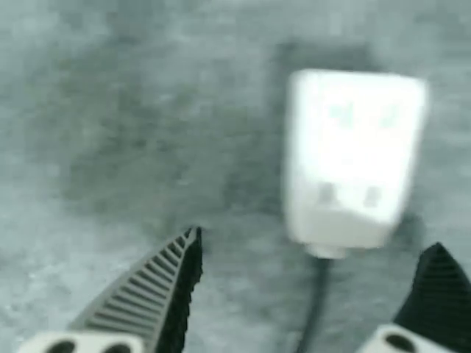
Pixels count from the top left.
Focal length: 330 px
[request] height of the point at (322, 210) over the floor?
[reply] Its height is 1.9 centimeters.
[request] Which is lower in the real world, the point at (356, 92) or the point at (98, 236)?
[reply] It's the point at (98, 236).
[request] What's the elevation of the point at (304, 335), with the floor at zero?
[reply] It's 0.0 centimeters up.
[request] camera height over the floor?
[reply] The camera is at 10.7 centimeters.
